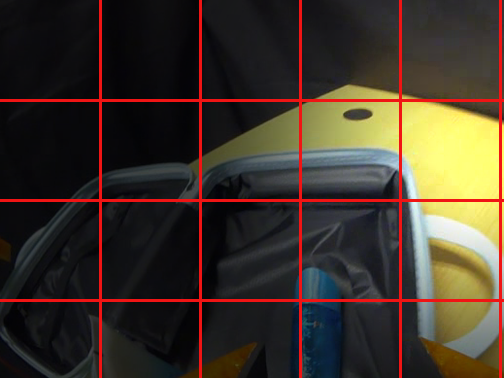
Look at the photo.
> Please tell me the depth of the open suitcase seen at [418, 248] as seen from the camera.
0.191 metres
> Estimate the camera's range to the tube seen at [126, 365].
0.165 metres
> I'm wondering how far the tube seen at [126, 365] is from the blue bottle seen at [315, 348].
0.131 metres
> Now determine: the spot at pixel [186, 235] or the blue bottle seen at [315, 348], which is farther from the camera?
the spot at pixel [186, 235]
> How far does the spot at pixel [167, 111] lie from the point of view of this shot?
0.893 metres
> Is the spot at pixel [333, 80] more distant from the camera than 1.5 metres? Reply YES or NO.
NO
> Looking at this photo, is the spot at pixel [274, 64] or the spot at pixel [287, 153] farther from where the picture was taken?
the spot at pixel [274, 64]
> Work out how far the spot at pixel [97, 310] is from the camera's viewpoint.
0.281 metres
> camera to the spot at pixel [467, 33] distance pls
0.363 metres
